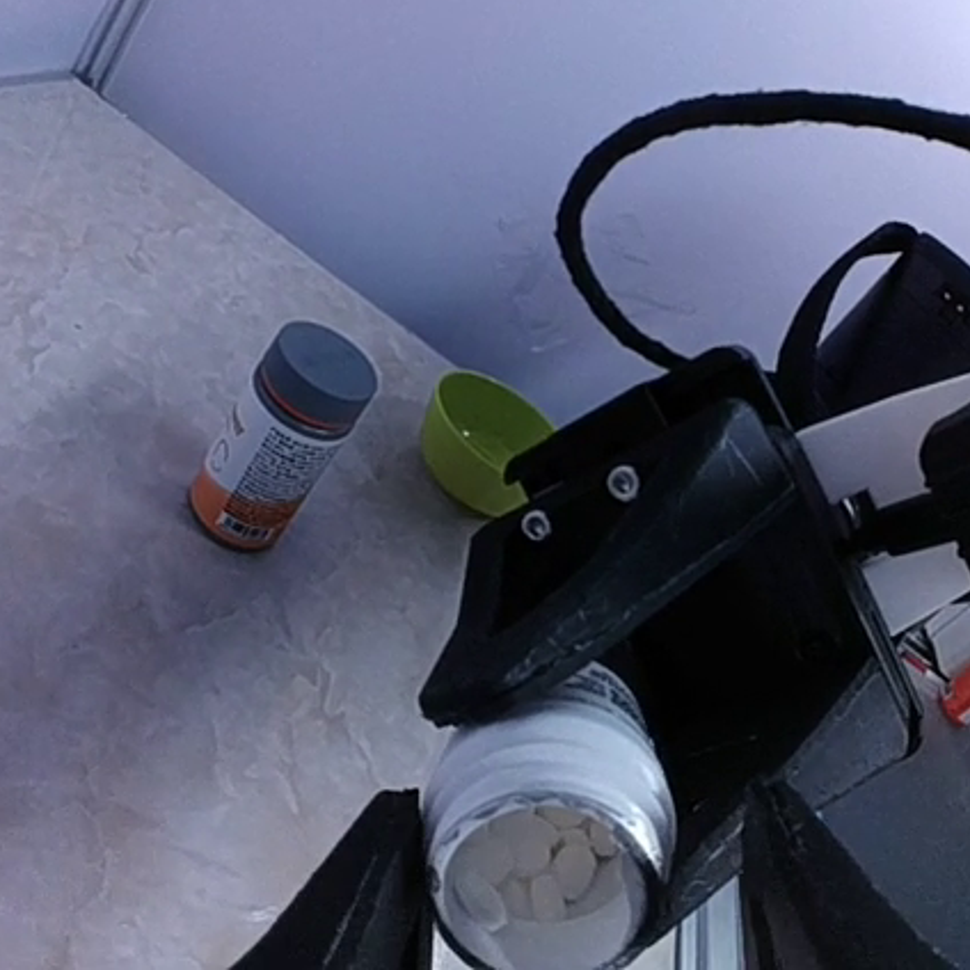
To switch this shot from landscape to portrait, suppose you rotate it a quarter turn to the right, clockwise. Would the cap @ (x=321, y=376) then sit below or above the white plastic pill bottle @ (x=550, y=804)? above
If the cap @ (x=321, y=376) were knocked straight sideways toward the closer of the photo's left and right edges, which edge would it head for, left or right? left
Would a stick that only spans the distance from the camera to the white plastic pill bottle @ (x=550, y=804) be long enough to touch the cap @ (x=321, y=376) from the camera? no
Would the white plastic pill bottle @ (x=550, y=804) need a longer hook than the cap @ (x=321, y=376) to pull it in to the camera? no
